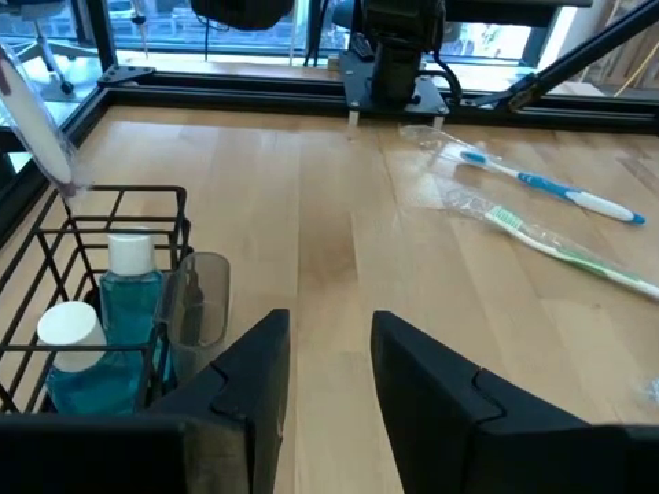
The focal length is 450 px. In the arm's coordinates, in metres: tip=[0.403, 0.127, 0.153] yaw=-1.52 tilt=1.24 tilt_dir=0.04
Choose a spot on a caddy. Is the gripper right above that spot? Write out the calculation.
Caddy: pixel (106, 297)
Spot straight below the gripper: below the image
Offset right in the image: about -0.103 m
Offset up in the image: about 0.093 m
Image right, in the arm's axes = (cos(yaw), sin(yaw)) = (cos(-1.52), sin(-1.52)) = (0.051, -0.999)
Image up, in the arm's axes = (-sin(yaw), cos(yaw)) = (0.999, 0.051)
Move = offset right * image right + offset up * image up = -0.103 * (0.051, -0.999) + 0.093 * (0.999, 0.051) = (0.088, 0.108) m
Target = tip + move = (0.403, 0.127) + (0.088, 0.108) = (0.491, 0.235) m
Distance to move = sqrt(0.088^2 + 0.108^2) = 0.139 m
Lined up (within 0.02 m)? 0.139 >= 0.02, so no
